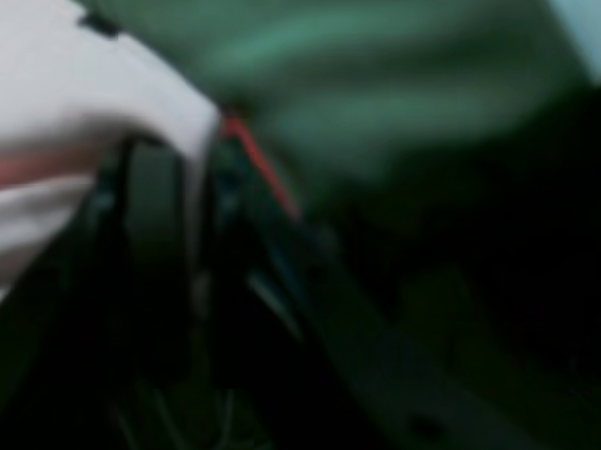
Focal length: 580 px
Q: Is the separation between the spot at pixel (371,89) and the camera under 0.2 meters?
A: Nope
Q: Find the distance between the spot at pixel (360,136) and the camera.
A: 23.4 centimeters
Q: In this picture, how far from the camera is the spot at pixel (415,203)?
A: 23.3 centimeters
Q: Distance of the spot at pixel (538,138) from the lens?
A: 24.0 centimeters
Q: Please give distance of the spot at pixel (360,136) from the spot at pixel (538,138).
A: 6.5 centimeters
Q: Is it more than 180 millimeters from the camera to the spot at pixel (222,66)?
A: Yep
